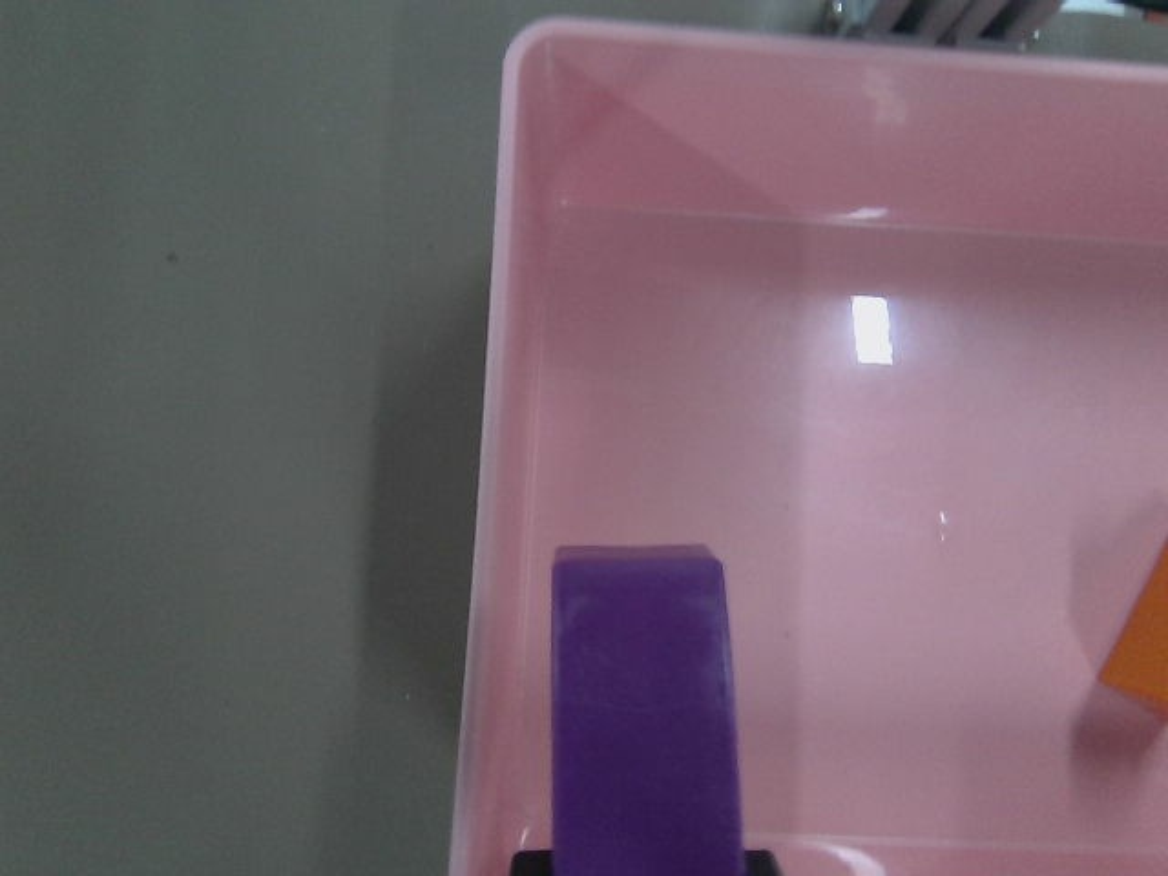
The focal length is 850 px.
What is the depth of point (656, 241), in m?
0.321
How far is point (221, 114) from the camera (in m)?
0.326
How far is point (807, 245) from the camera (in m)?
0.321
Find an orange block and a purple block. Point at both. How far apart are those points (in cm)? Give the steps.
Orange block: pixel (1137, 665), depth ~ 30.0 cm
Purple block: pixel (643, 683), depth ~ 14.7 cm
Gap across the image ~ 19.0 cm
Depth gap = 30.0 - 14.7 = 15.3 cm
Total distance = sqrt(gap across the image**2 + depth gap**2) = sqrt(19.0**2 + 15.3**2) = 24.4 cm
